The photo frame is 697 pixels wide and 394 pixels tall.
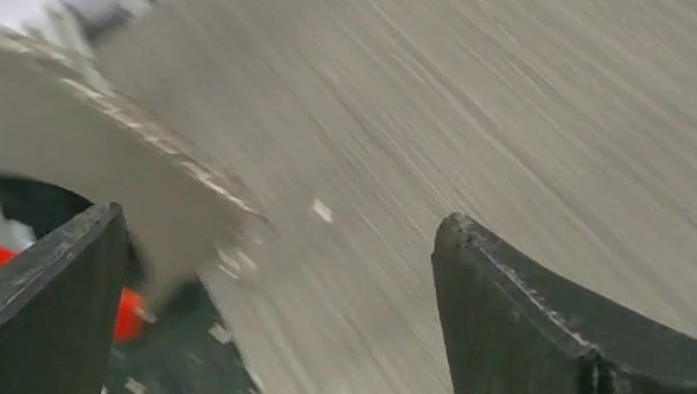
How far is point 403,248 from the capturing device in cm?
48.4

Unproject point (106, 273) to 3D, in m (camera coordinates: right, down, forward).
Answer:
(-0.046, 0.015, 0.137)

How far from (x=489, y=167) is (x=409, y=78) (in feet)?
0.322

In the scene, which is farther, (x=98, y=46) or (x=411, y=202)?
(x=98, y=46)

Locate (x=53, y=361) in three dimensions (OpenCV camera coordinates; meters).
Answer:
(-0.044, 0.024, 0.106)

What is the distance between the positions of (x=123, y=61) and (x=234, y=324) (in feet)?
0.980

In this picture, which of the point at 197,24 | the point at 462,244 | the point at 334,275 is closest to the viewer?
the point at 462,244

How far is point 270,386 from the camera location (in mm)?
473

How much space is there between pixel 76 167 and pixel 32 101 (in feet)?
0.087

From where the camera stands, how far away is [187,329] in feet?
1.676

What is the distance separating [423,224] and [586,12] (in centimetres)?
19.1

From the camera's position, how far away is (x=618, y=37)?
497 mm

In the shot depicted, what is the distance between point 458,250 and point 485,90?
400mm

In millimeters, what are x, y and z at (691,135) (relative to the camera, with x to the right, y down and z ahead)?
(205, -38, 452)

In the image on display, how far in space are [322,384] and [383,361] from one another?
0.041m

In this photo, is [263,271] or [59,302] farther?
[263,271]

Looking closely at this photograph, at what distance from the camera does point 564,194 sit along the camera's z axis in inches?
18.24

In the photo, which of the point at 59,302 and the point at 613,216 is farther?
the point at 613,216

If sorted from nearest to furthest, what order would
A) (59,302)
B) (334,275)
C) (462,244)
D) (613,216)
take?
(59,302), (462,244), (613,216), (334,275)

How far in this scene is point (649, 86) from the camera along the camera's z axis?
47.5cm

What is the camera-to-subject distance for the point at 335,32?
0.586 metres

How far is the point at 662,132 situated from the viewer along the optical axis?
0.459m

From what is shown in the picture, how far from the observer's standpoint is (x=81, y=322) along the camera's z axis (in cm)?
12.1
